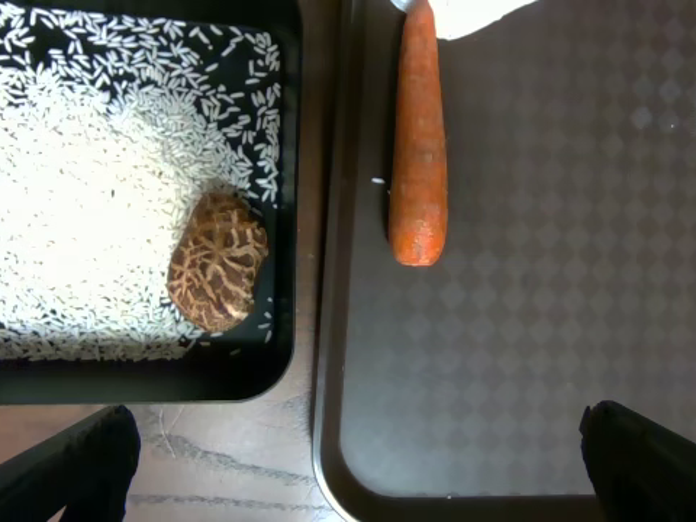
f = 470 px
Point (564, 399) appears at a camera distance of 26.1 cm.
From the lens, point (480, 355) is about 25.5 cm away.
The distance between the lens and point (413, 65) is 22.9 cm.
Going straight from point (480, 355) to point (408, 38) covers 17.0 cm.
The Euclidean distance from point (672, 80) to point (413, 65) measures 16.1 cm.
